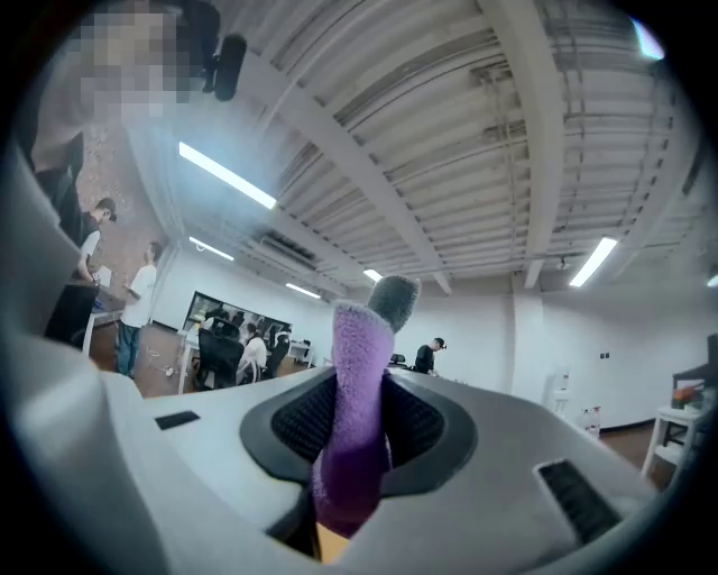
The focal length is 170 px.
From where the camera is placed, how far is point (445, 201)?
5.796 ft

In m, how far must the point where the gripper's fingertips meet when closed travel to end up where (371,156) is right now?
1.90

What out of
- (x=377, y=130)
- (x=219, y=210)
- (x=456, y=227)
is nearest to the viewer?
(x=377, y=130)

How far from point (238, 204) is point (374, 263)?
2825 millimetres

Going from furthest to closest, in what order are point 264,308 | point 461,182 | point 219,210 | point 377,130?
point 264,308
point 219,210
point 461,182
point 377,130

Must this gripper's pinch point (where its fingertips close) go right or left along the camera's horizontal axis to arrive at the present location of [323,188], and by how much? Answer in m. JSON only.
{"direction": "left", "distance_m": 0.455}

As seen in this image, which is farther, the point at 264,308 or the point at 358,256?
the point at 264,308

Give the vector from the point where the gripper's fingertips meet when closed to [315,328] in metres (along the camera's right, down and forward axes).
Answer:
(-1.476, 1.527, 5.405)

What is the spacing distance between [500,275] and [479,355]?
1.66 metres

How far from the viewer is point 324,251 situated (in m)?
3.17

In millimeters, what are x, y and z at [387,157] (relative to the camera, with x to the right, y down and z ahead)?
(279, -1238, 1455)

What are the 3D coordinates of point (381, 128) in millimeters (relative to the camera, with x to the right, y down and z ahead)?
(198, -1355, 1184)

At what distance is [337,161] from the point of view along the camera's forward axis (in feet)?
4.24

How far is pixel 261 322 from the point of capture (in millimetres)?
4819

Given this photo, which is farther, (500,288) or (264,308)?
(264,308)

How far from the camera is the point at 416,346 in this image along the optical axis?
11.532 feet

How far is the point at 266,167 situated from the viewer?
1.75 m

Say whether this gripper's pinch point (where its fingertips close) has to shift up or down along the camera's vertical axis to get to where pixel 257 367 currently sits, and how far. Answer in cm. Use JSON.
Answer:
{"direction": "down", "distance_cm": 90.5}

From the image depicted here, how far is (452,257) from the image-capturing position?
9.069 ft

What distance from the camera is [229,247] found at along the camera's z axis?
3.62 metres

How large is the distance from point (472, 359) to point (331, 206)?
365.5cm

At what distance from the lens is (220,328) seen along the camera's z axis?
1268mm

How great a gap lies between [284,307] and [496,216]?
5646mm

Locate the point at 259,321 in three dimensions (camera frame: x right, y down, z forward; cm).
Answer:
(-312.3, 124.9, 476.7)

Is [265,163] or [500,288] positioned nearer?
[265,163]

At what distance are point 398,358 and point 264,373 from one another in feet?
8.39

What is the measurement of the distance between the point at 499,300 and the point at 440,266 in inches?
56.30
